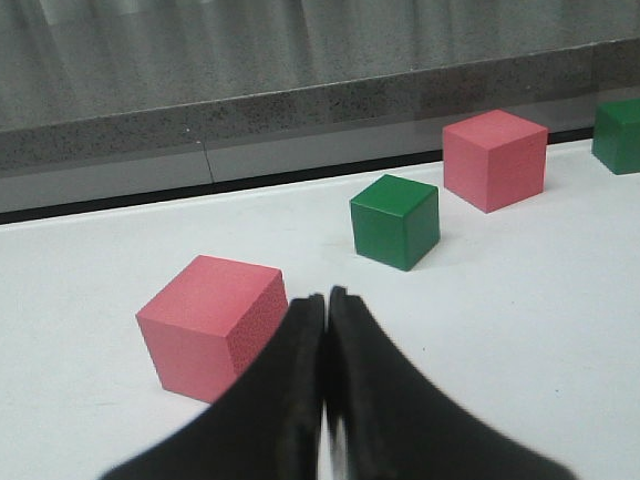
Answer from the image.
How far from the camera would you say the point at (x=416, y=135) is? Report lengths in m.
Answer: The point at (x=416, y=135) sits about 0.532 meters away.
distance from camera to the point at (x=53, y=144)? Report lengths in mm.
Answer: About 507 millimeters from the camera.
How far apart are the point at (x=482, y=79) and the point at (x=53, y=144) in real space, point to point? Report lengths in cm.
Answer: Best guess: 40.1 centimeters.
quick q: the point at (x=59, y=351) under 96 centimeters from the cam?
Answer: yes
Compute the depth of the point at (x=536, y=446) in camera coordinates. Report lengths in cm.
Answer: About 27.5 centimeters from the camera.
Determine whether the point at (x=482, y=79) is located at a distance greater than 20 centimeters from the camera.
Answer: yes
